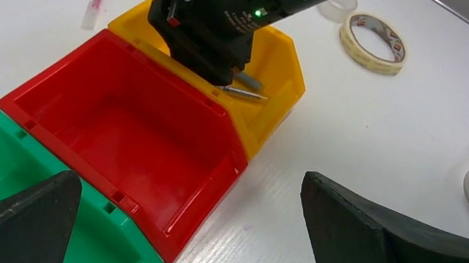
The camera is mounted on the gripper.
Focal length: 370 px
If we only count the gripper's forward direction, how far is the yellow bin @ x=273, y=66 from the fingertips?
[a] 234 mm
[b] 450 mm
a
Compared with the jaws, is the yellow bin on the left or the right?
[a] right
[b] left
a
